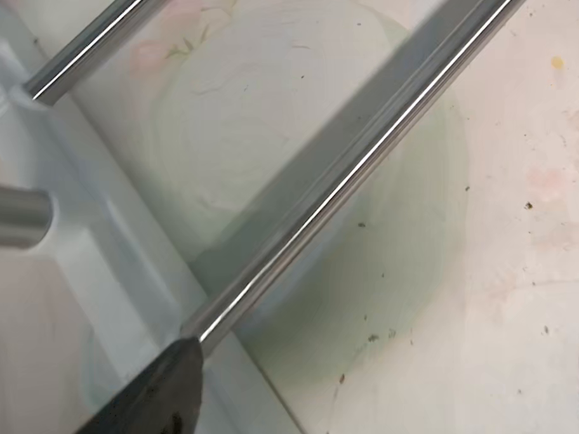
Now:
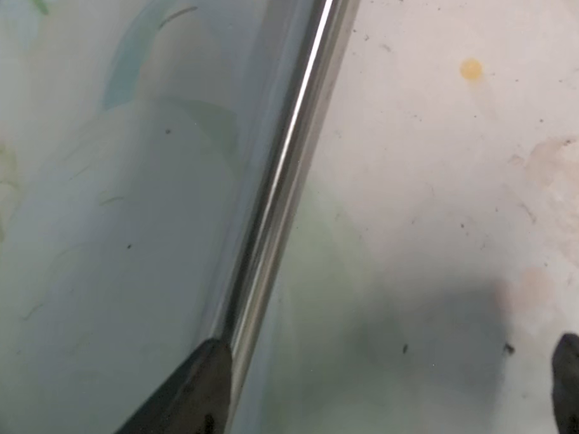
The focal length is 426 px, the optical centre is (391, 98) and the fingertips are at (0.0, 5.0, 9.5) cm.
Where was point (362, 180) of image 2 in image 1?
[475, 93]
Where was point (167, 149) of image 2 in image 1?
[354, 33]
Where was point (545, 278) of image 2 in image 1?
[561, 175]
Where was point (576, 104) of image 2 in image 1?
out of view
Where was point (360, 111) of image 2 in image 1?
[488, 59]
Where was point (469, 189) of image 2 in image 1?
[535, 118]
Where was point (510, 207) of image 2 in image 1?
[554, 135]
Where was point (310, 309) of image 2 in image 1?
[415, 150]
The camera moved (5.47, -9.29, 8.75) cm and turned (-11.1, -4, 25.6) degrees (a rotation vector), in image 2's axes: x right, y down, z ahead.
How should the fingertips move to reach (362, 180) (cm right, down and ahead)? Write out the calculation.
Same point in image 1: (475, 93)
Lens distortion: small
Corrected for the turn = (475, 93) rotated by (11.1, 4, -25.6) degrees = (479, -33)
Disparity in y = -33 - 180 = -213 px
Pixels from centre = -33 - 98 = -131 px
Depth = (focal length · move down - pixels from centre · move ahead) / disparity = (426 · (-9.29) - (-131) · 8.75) / (-213) = (-3957.54 - (-1146.25)) / (-213) = -2811.29 / (-213) = 13.2 cm
Right of the camera = (x - centre x) · depth / focal length = (362 - 391) · 13.2 / 426 = -0.9 cm
Down from the camera = (y - centre y) · depth / focal length = (180 - 98) · 13.2 / 426 = 2.5 cm
From the fingertips = (right, down, depth) - fingertips = (-0.9, 2.5, 13.2) - (0.0, 5.0, 9.5) = (-0.9, -2.5, 3.7) cm
Between the fingers? no
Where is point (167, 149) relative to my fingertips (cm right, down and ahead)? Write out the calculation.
Same point in image 1: (354, 33)
Lens distortion: small
Corrected for the turn = (354, 33) rotated by (11.1, 4, -25.6) degrees = (338, -35)
Disparity in y = -35 - 149 = -184 px
Pixels from centre = -35 - 98 = -133 px
Depth = (focal length · move down - pixels from centre · move ahead) / disparity = (426 · (-9.29) - (-133) · 8.75) / (-184) = (-3957.54 - (-1163.75)) / (-184) = -2793.79 / (-184) = 15.2 cm
Right of the camera = (x - centre x) · depth / focal length = (167 - 391) · 15.2 / 426 = -8.0 cm
Down from the camera = (y - centre y) · depth / focal length = (149 - 98) · 15.2 / 426 = 1.8 cm
From the fingertips = (right, down, depth) - fingertips = (-8.0, 1.8, 15.2) - (0.0, 5.0, 9.5) = (-8.0, -3.2, 5.7) cm
Between the fingers? no
